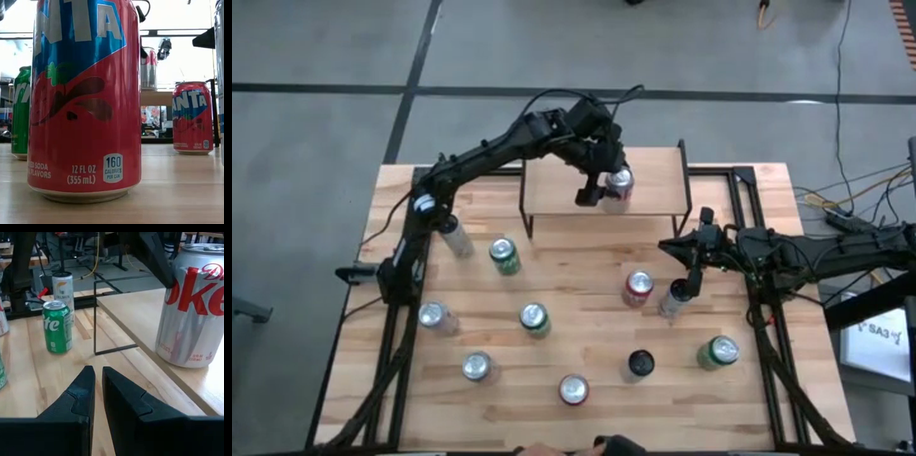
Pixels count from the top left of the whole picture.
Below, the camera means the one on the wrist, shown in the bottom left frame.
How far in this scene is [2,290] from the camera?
603 millimetres

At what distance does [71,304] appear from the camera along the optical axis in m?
0.58

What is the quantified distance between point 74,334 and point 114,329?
12.2cm

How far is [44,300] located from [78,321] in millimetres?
192

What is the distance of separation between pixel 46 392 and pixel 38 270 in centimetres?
163.6

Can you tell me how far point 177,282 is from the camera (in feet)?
0.67

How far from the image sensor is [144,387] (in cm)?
41.9

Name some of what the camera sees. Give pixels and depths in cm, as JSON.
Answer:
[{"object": "silver Diet Coke can", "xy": [199, 303], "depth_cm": 20.1}]

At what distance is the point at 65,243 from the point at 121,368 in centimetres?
469.4

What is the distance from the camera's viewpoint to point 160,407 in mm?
67

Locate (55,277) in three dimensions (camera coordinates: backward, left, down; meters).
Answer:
(-0.527, 0.153, -0.180)

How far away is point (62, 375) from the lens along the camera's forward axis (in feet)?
1.41

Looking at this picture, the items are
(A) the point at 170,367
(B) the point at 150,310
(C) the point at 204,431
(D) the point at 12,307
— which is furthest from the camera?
(D) the point at 12,307

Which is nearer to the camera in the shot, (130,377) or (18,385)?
(18,385)

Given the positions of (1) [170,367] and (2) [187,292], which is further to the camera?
(1) [170,367]

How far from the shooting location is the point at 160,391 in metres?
0.41

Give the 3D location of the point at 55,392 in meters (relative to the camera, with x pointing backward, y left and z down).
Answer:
(-0.389, 0.113, 0.095)

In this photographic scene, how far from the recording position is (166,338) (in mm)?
240
